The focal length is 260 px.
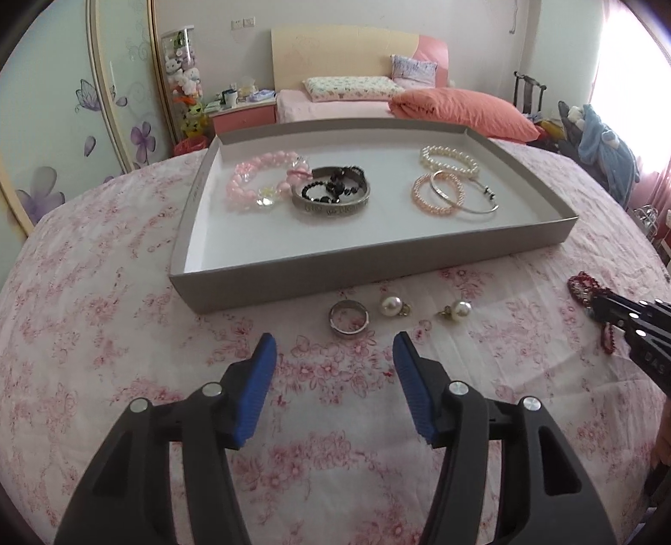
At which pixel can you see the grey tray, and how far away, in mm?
(234, 291), 130 mm

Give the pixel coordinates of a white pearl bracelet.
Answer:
(450,160)

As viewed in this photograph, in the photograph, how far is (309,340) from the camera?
132mm

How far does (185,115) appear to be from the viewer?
145.4cm

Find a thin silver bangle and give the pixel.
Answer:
[465,195]

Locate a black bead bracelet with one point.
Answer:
(332, 188)

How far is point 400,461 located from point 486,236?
0.444 feet

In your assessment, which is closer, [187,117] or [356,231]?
[356,231]

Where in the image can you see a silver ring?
(348, 319)

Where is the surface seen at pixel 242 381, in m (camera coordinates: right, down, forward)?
(-0.032, 0.037, 0.080)

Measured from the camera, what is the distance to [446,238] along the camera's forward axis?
0.136 metres

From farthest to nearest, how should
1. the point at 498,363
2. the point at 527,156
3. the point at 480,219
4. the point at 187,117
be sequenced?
the point at 187,117
the point at 527,156
the point at 480,219
the point at 498,363

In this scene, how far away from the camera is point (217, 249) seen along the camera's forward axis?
17.2cm

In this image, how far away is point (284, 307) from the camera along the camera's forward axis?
0.476 ft

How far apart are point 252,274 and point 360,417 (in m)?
0.085

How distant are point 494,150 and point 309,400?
13.16 inches

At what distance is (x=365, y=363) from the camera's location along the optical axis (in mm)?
125

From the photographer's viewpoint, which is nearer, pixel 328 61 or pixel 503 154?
pixel 503 154

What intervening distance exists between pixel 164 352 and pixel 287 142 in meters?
0.240

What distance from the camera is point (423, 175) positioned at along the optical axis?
232 mm

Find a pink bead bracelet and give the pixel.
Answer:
(251, 184)

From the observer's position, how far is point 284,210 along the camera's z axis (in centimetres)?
19.9

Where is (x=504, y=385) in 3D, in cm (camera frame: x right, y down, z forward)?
(9.3, 6.2, 11.2)
